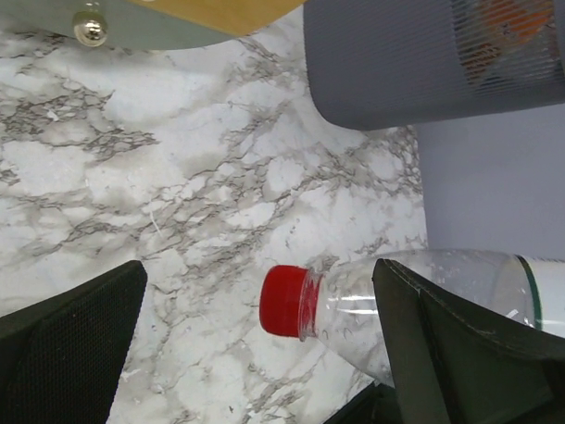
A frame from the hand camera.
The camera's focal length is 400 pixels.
> how far do the fingers have to go forward to get to the shiny knob near (90, 25)
0.195 meters
> Where is the shiny knob near (90, 25) left-right relative to the gripper fingers, and how far?
left 0.119 meters
